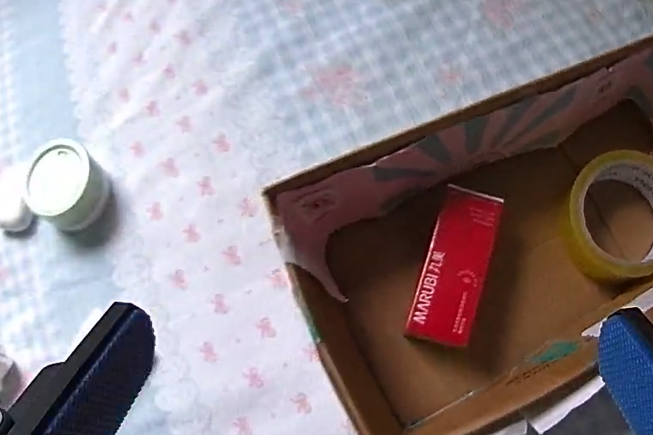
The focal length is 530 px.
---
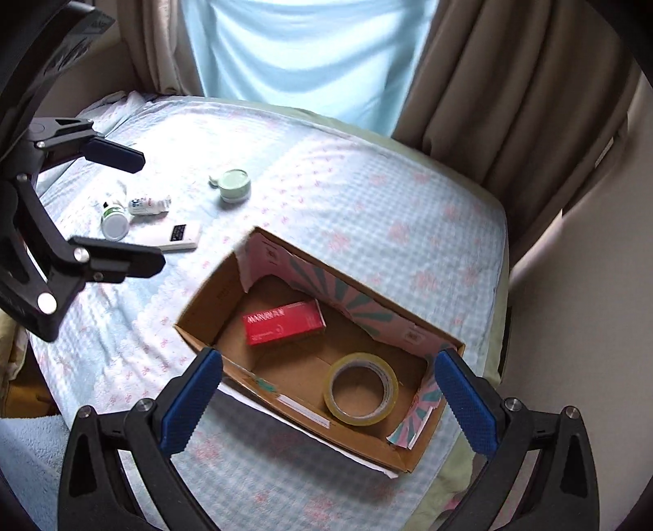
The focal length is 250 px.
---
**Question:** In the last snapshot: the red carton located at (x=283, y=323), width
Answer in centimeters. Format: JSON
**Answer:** {"result_cm": 4}

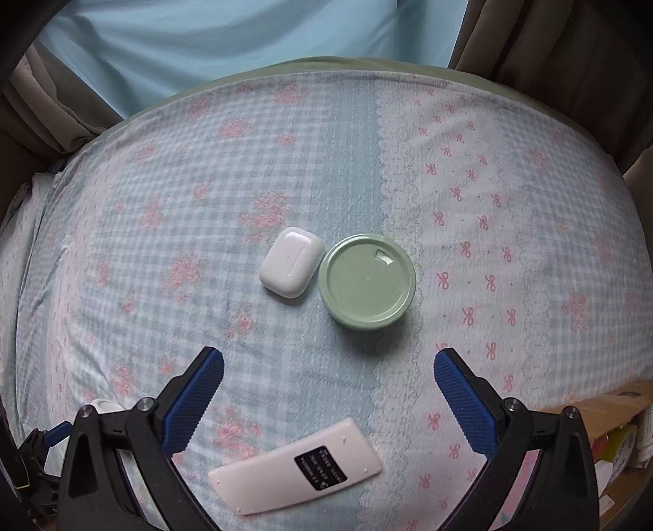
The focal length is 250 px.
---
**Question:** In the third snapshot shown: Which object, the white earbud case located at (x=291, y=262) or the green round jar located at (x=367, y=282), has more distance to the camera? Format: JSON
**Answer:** {"result": "white earbud case"}

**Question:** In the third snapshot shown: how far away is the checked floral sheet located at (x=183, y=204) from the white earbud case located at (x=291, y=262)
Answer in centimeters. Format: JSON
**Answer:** {"result_cm": 17}

